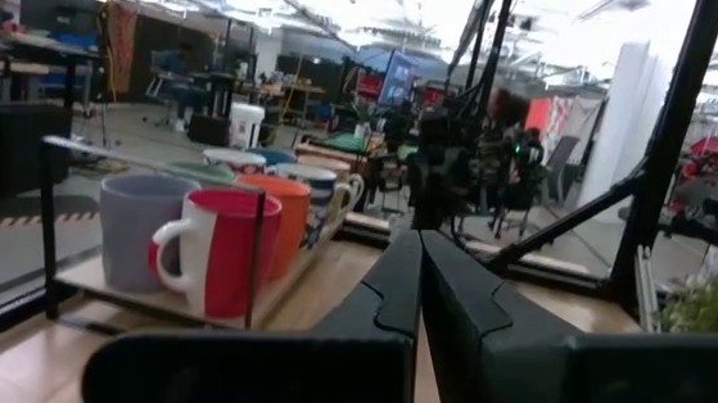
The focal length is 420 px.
If someone viewed this photo upside down, would the orange mug @ <293, 193> look higher than the white handle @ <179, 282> to them? Format: JSON

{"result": "no"}

Looking through the camera, which side of the orange mug @ <293, 193> does the white handle not sit on, right or left? Format: JSON

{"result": "right"}

A person facing toward the camera: which side of the white handle is the orange mug @ <293, 193> on for them, left or right? Format: JSON

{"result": "left"}

If you swept your gaze across the photo from one side edge to the other, which edge, right or left, should you start from to reach the red mug @ <212, 230> as late as possible? Format: JSON

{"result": "right"}

If a crop mistakenly cut the red mug @ <212, 230> out of the photo, which half was removed, left or right? Format: JSON

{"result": "left"}

